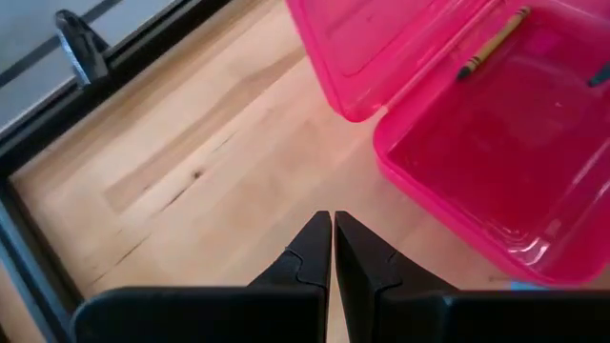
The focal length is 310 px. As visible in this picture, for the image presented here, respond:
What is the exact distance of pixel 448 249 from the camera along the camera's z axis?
0.714 feet

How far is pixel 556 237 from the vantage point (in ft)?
0.697

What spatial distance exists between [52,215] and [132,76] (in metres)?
0.135

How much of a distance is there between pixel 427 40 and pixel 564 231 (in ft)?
0.552

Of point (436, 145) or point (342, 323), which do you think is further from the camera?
point (436, 145)

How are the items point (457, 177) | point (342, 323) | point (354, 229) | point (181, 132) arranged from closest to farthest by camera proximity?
point (354, 229)
point (342, 323)
point (457, 177)
point (181, 132)

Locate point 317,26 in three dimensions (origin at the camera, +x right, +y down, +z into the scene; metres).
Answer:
(0.006, -0.080, 0.166)

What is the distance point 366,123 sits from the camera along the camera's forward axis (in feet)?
0.827

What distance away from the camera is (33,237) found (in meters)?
0.241

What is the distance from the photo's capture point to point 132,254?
0.771 feet

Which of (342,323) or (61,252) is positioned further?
(61,252)

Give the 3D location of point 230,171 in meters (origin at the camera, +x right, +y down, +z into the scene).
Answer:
(-0.062, -0.002, 0.249)

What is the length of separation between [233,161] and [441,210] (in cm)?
16.1

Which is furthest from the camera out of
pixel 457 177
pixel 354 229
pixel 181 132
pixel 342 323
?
pixel 181 132

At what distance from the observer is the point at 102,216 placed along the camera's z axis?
0.807ft

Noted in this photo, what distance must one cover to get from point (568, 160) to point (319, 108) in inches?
7.58

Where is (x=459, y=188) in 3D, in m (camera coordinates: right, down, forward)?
(0.114, 0.010, 0.229)

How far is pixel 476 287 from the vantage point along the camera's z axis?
209 mm

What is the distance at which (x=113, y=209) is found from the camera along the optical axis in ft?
0.811

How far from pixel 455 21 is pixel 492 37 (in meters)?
0.044

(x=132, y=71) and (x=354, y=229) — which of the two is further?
(x=132, y=71)

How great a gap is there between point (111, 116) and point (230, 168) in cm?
12.4

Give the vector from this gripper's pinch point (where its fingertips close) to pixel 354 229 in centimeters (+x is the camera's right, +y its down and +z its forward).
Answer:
(0.3, -0.3, -2.1)

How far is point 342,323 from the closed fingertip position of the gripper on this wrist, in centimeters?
12.9

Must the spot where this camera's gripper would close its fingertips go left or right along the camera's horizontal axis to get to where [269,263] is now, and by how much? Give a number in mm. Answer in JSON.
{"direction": "left", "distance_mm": 38}

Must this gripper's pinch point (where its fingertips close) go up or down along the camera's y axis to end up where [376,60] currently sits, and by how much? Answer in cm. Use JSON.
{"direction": "up", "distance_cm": 9.8}

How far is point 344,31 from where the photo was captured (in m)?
0.181
